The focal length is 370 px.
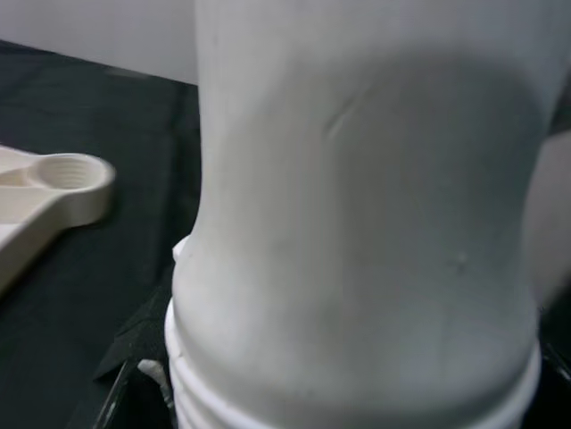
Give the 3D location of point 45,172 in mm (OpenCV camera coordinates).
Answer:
(-194, -34, 285)

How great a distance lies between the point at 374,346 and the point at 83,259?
264 millimetres

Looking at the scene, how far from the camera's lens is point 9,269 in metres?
0.234

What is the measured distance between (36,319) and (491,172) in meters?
0.259

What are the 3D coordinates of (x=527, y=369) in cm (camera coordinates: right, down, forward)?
(4.2, 2.8, 6.7)

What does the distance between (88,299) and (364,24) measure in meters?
0.254

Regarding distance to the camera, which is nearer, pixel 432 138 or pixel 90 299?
pixel 432 138

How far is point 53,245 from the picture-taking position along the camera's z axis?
0.889ft

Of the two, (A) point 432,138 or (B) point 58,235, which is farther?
(B) point 58,235

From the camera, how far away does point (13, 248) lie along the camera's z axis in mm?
237

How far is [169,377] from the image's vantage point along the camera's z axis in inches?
2.48

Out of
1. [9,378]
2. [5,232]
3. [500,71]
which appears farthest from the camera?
[5,232]

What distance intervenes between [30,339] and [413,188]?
243mm

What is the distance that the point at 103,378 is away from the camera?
2.40 inches

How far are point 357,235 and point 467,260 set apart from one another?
22mm

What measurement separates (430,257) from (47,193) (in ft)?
0.937

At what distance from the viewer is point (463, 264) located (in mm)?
67

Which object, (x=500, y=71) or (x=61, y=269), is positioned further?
(x=61, y=269)

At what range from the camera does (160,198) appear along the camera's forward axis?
1.115 ft

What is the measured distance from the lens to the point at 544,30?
0.056 m

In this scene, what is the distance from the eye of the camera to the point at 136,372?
0.197 feet

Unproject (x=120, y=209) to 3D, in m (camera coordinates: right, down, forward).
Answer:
(-0.150, -0.005, 0.317)

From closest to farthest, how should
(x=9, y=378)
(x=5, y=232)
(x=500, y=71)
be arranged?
(x=500, y=71)
(x=9, y=378)
(x=5, y=232)
